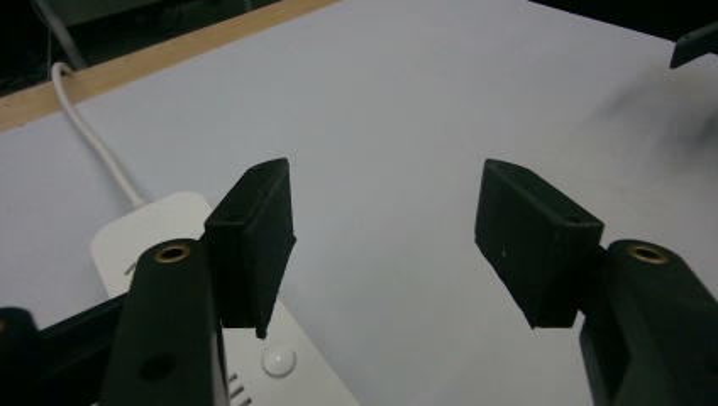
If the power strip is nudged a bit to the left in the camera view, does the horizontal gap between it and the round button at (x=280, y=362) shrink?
no
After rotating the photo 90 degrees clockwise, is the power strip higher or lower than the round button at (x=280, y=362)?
higher
